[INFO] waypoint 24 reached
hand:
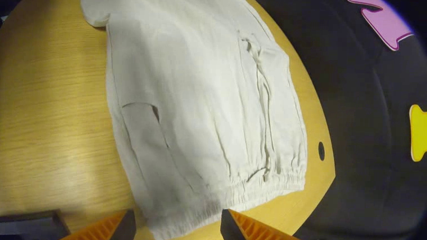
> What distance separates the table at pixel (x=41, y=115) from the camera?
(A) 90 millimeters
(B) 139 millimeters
A
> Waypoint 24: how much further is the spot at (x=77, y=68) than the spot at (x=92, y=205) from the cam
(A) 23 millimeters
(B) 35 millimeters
A
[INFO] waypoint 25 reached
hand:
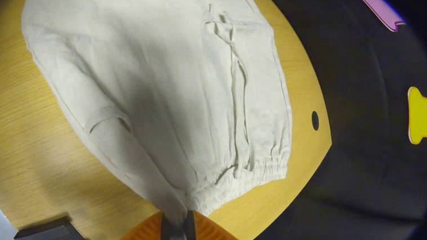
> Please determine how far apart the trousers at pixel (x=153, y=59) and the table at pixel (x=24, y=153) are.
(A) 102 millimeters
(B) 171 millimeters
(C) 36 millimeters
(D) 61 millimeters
B
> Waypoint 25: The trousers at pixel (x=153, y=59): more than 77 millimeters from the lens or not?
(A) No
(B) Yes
B
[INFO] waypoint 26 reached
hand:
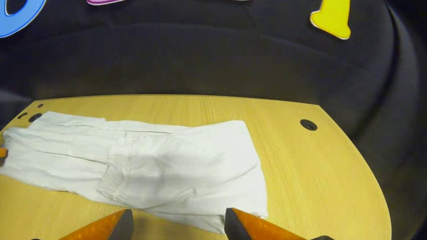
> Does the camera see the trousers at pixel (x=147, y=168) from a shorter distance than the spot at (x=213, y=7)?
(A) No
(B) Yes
B
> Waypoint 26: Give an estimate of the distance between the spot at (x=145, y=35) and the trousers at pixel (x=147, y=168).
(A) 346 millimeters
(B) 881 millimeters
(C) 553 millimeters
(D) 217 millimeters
A
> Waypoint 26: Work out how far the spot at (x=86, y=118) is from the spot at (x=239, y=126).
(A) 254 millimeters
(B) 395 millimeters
B
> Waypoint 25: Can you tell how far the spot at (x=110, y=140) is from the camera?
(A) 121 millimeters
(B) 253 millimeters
A
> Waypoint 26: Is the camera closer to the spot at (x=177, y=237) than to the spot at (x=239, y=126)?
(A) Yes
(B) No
A
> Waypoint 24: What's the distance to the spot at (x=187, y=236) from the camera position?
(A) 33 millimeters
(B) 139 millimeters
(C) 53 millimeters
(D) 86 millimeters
B
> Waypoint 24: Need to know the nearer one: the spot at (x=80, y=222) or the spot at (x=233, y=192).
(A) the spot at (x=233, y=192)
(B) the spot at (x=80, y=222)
B
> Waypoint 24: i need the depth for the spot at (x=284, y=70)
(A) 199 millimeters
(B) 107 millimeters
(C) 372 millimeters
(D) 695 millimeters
C
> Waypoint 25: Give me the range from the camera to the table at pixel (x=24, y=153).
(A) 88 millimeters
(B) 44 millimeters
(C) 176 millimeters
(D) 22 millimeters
A
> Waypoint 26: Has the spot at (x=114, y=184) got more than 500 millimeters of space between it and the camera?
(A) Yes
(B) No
B
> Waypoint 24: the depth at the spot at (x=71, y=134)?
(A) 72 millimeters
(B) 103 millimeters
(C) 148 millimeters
B
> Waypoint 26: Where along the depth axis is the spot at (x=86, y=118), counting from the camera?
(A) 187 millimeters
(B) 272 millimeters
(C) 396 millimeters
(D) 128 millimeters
C
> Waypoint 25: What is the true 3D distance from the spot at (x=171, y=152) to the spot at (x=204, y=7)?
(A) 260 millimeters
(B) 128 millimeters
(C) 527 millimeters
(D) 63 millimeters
A
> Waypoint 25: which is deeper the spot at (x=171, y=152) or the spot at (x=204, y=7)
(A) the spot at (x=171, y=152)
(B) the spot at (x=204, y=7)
B
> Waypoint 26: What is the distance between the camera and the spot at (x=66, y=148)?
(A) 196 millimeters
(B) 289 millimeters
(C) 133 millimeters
B
